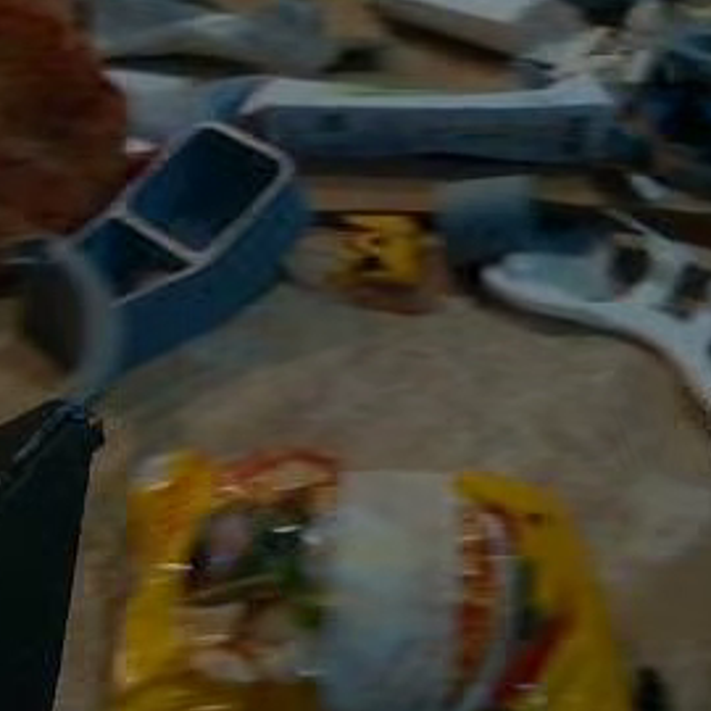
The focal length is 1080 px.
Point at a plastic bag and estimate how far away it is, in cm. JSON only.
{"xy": [404, 628], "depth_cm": 18.4}
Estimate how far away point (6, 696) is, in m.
0.080
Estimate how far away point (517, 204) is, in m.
0.322
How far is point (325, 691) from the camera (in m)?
0.183
